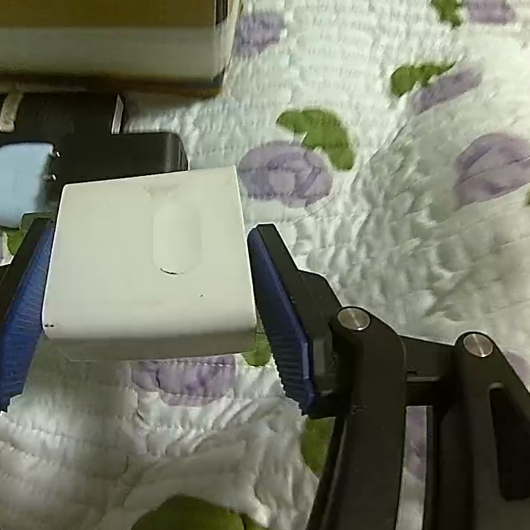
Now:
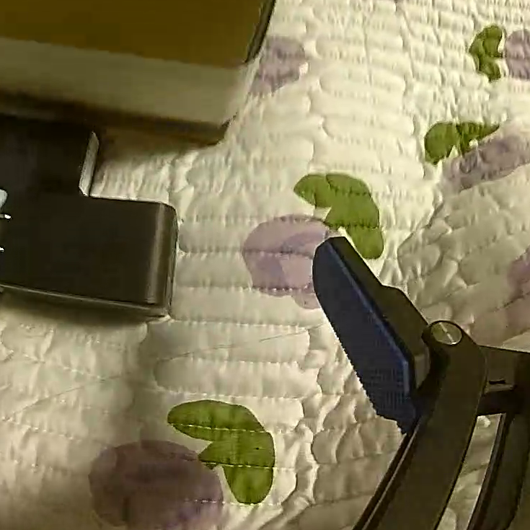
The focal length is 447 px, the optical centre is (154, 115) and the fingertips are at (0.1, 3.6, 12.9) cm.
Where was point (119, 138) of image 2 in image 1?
[139, 99]
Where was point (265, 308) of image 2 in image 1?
[258, 210]
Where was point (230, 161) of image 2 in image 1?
[226, 107]
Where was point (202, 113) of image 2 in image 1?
[194, 70]
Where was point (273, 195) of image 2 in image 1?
[260, 128]
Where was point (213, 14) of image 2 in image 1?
out of view
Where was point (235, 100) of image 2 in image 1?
[218, 56]
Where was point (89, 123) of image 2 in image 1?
[113, 90]
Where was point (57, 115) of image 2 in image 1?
[87, 87]
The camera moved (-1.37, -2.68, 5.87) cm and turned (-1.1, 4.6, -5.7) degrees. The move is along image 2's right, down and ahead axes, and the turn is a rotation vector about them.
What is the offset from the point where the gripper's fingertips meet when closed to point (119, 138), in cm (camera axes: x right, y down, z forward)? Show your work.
Match in image 1: (139, 99)
Lens distortion: small
With the camera's turn undone = (139, 99) rotated by (1.1, -4.6, 5.7) degrees = (105, 87)
Disparity in y = 87 - 138 = -51 px
Pixels from centre = 87 - 115 = -28 px
Depth = (focal length · move down - pixels from centre · move ahead) / disparity = (447 · (-2.68) - (-28) · 5.87) / (-51) = (-1197.96 - (-164.36)) / (-51) = -1033.6 / (-51) = 20.3 cm
Right of the camera = (x - centre x) · depth / focal length = (119 - 154) · 20.3 / 447 = -1.6 cm
Down from the camera = (y - centre y) · depth / focal length = (138 - 115) · 20.3 / 447 = 1.0 cm
Offset = (right, down, depth) - fingertips = (-1.6, 1.0, 20.3) - (0.1, 3.6, 12.9) = (-1.7, -2.6, 7.4) cm
If I closed now, would that point be between the fingertips? no
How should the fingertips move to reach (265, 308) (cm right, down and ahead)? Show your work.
Match in image 1: (258, 210)
Lens distortion: too large to triangulate
Depth ≈ 15.8 cm
Right of the camera ≈ 4.3 cm
Down from the camera ≈ 7.5 cm
Offset = (right, down, depth) - fingertips = (4.3, 7.5, 15.8) - (0.1, 3.6, 12.9) = (4.2, 3.9, 2.9) cm
If I closed now, would that point be between the fingertips? no
